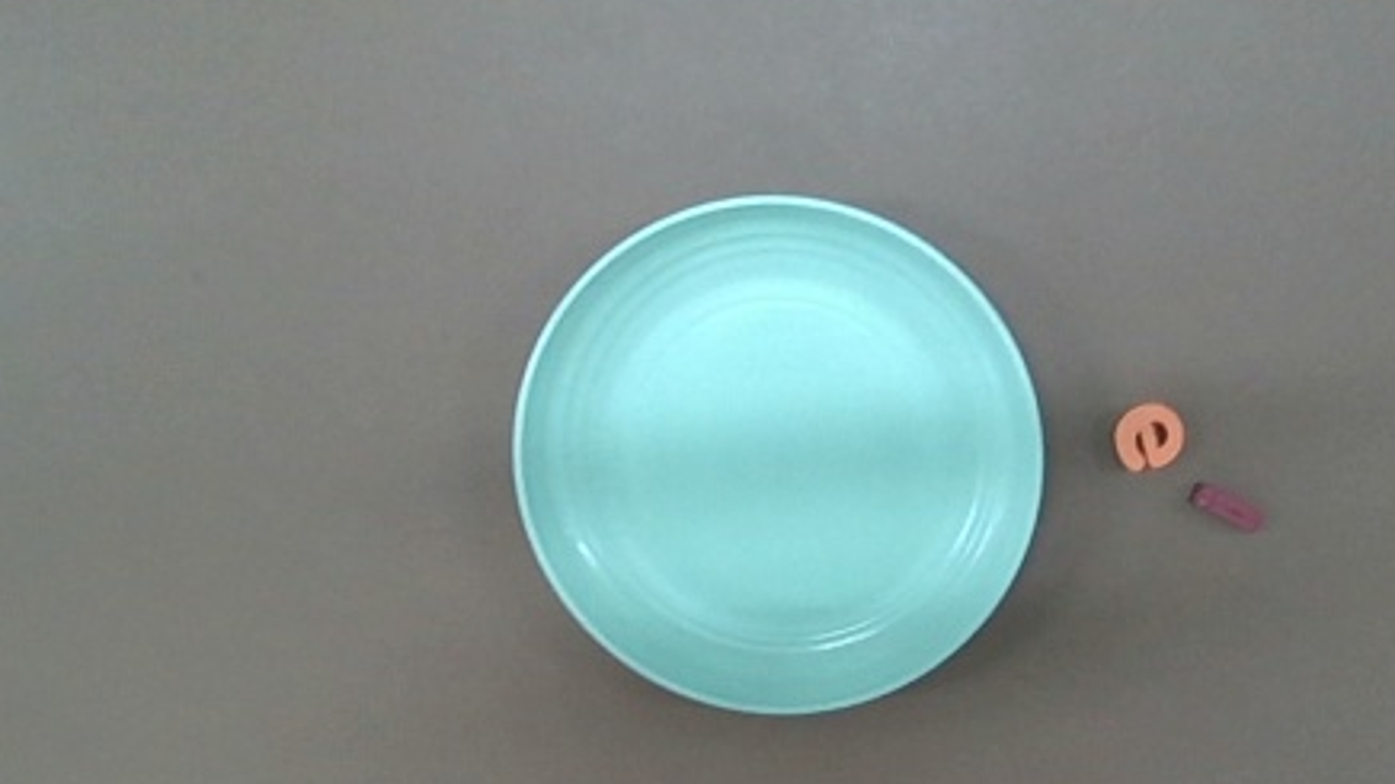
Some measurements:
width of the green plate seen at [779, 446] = 19.6 cm.
